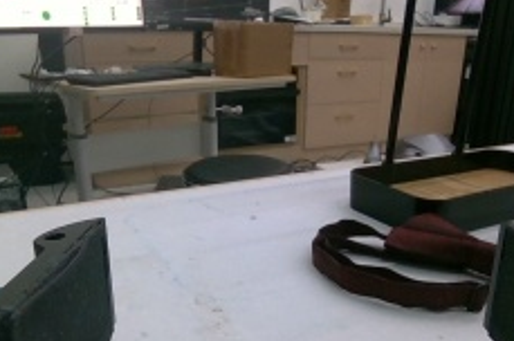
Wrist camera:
Query: Is the width of the cardboard box located at (252, 43) shorter than 30 centimeters?
Result: Yes.
Query: what's the camera-frame offset from the cardboard box located at (252, 43) to the black tray located at (476, 209) (left/right, up/down, forward/back)?
Result: 16.4 centimeters right, then 59.1 centimeters down, then 126.2 centimeters back.
